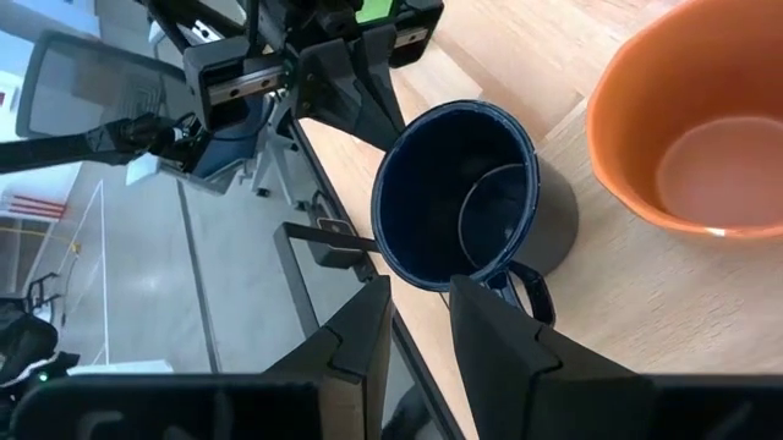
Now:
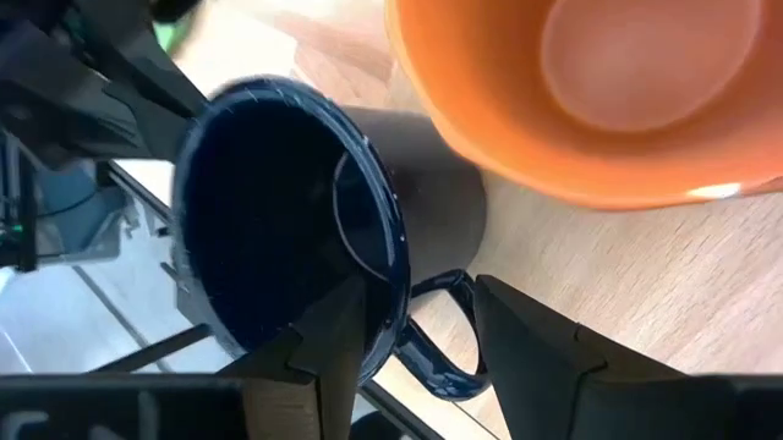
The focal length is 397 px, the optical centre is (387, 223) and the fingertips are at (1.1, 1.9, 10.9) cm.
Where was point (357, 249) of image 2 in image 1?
[463, 231]
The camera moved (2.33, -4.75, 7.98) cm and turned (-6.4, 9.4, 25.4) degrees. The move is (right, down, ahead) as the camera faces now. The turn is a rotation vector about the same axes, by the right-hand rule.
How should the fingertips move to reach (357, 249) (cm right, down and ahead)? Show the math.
Same point in image 1: (463, 231)
Lens distortion: small
Corrected for the turn = (463, 231) rotated by (6.4, -9.4, -25.4) degrees = (386, 169)
Shift in y = 169 − 249 = -80 px
Pixels from centre = 169 − 223 = -54 px
Depth = (focal length × move down − pixels from centre × move ahead) ÷ shift = (397 × (-4.75) − (-54) × 7.98) ÷ (-80) = (-1885.75 − (-430.92)) ÷ (-80) = -1454.83 ÷ (-80) = 18.2 cm
Right of the camera = (x − centre x) × depth ÷ focal length = (357 − 387) × 18.2 ÷ 397 = -1.4 cm
Down from the camera = (y − centre y) × depth ÷ focal length = (249 − 223) × 18.2 ÷ 397 = 1.2 cm
Offset = (right, down, depth) − fingertips = (-1.4, 1.2, 18.2) − (1.1, 1.9, 10.9) = (-2.5, -0.7, 7.3) cm
Would the fingertips close on that exact spot? no
